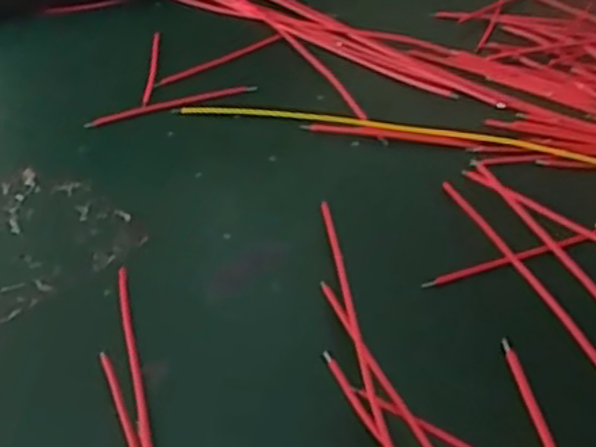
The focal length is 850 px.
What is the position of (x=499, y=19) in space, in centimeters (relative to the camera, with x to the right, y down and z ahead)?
(6.5, -6.6, 27.5)

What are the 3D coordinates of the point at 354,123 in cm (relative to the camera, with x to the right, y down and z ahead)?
(1.5, -2.6, 22.3)

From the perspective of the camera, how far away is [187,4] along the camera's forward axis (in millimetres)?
302

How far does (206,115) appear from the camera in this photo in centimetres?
23.6

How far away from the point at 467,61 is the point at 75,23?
0.463ft

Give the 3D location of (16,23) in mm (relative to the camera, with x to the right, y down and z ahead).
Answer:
(-98, -70, 299)

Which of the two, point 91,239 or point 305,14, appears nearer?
point 91,239

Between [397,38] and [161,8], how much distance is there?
0.09 m

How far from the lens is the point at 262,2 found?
293mm

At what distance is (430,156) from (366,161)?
0.02 metres

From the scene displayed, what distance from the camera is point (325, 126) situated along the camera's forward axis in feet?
0.75

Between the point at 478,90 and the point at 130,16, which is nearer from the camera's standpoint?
the point at 478,90

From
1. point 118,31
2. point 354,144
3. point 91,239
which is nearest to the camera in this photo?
point 91,239

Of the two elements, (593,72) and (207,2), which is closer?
(593,72)

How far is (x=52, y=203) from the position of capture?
20.7 cm

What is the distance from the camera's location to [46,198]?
20.8cm

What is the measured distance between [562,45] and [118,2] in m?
0.15

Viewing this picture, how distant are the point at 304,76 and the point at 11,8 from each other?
0.378 ft

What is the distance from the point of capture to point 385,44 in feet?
0.84

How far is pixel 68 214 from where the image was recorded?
0.20m

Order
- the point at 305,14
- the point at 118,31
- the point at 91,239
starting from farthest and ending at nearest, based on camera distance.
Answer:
the point at 118,31 → the point at 305,14 → the point at 91,239

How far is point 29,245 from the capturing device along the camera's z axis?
0.637 ft
